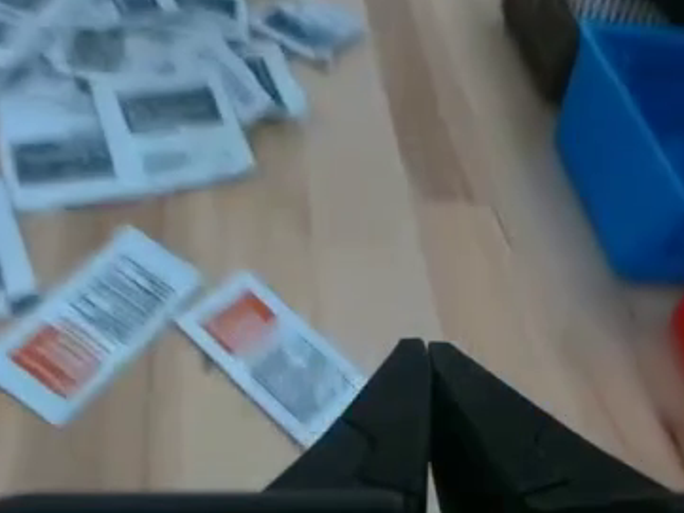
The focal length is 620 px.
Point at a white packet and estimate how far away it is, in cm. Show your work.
Location: (61, 353)
Edge pixels: (13, 395), (168, 252)
Apparent size = √((168 - 13)² + (395 - 252)²) = 211 px
True size ≈ 6.3 cm
Distance from the camera = focal length · true size / apparent size = 620 · 6.3 / 211 = 18.5 cm
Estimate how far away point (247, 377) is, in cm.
19.2
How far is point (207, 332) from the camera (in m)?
0.198
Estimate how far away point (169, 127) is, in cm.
24.4
